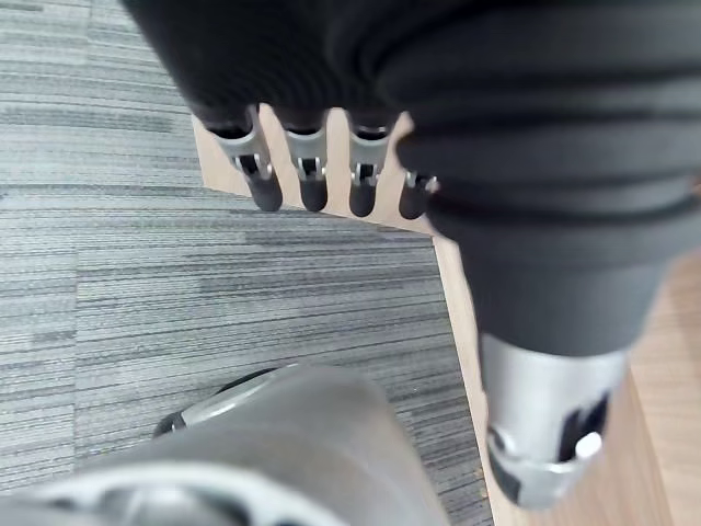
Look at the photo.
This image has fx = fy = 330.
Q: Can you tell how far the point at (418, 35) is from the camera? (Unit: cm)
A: 4.0 cm
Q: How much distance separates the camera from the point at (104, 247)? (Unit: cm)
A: 47.9 cm
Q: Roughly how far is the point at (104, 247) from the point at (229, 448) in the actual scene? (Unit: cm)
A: 50.5 cm
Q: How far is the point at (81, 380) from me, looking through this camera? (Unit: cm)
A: 42.9 cm
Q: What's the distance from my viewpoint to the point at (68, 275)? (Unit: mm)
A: 455 mm
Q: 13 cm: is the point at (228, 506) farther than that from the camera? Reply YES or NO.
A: NO
